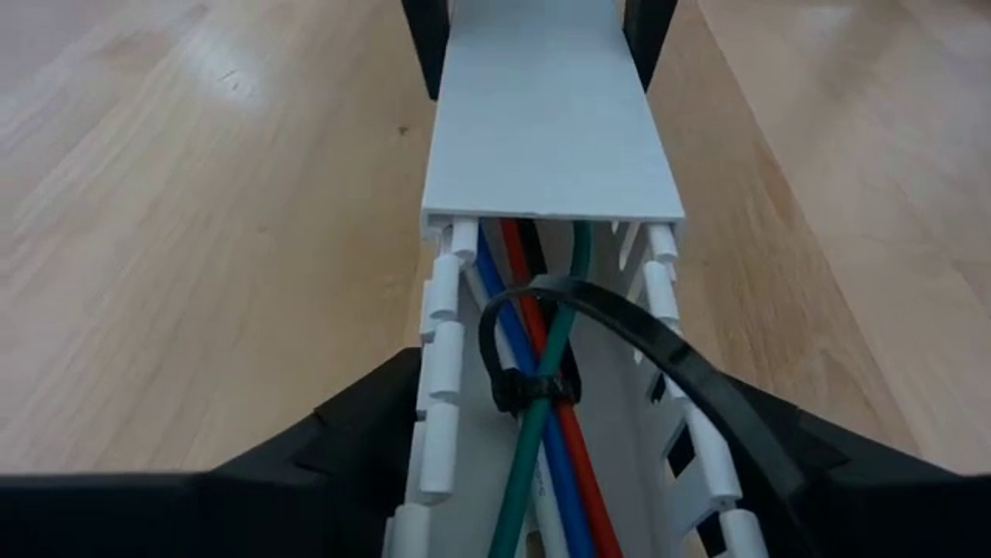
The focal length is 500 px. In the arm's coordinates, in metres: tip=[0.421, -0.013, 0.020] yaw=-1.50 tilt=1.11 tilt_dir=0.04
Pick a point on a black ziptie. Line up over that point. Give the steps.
Black ziptie: pixel (519, 380)
Where the gripper would land: (545, 371)
Gap right in the image ≈ -0.005 m
Gap up in the image ≈ -0.005 m
Image right, in the arm's axes = (cos(yaw), sin(yaw)) = (cos(-1.50), sin(-1.50)) = (0.071, -0.997)
Image up, in the arm's axes = (-sin(yaw), cos(yaw)) = (0.997, 0.071)
Move = gap right · image right + gap up · image up = -0.005 · (0.071, -0.997) + (-0.005) · (0.997, 0.071) = (-0.005, 0.005) m
Goal = tip + move = (0.421, -0.013) + (-0.005, 0.005) = (0.416, -0.008) m
Distance to move = √((-0.005)² + 0.005²) = 0.007 m
Lined up to begin with (within 0.02 m)? 0.007 < 0.02, so yes
